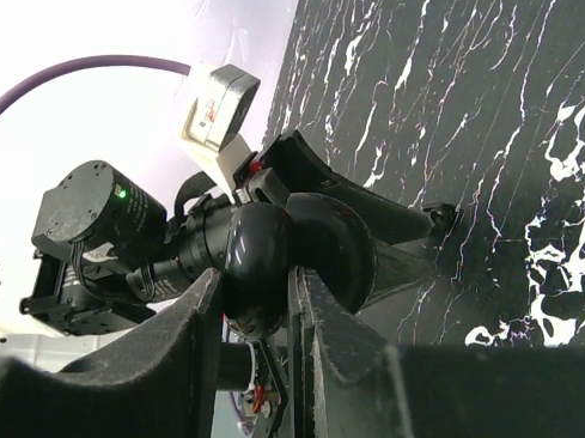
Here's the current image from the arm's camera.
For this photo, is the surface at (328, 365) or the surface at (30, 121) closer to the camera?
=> the surface at (328, 365)
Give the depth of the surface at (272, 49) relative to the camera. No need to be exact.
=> 76 cm
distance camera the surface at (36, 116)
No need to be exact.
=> 70 cm
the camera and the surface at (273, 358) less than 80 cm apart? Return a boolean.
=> true
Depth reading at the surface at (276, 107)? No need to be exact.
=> 74 cm
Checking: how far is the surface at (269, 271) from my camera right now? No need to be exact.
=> 14 cm
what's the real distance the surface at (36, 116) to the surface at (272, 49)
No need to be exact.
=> 38 cm
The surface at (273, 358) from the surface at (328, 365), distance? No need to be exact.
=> 53 cm
